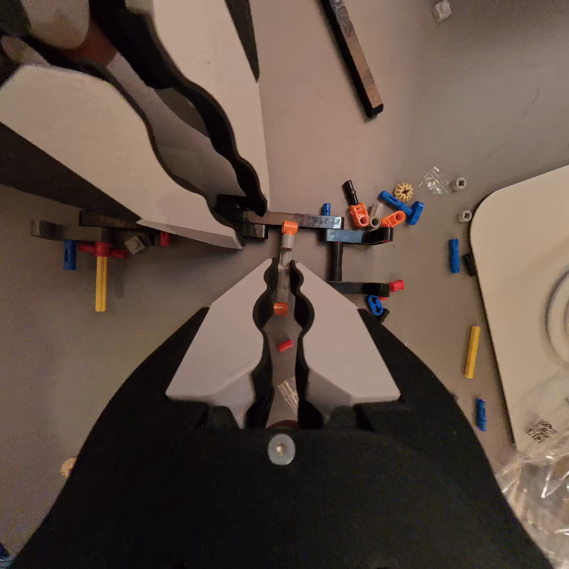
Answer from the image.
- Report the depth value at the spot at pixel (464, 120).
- 16.1 cm
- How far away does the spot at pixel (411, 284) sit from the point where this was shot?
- 16.9 cm
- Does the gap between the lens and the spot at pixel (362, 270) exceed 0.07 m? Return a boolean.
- True
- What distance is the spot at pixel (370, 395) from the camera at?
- 6.4 cm
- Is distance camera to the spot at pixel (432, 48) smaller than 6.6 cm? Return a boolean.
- False
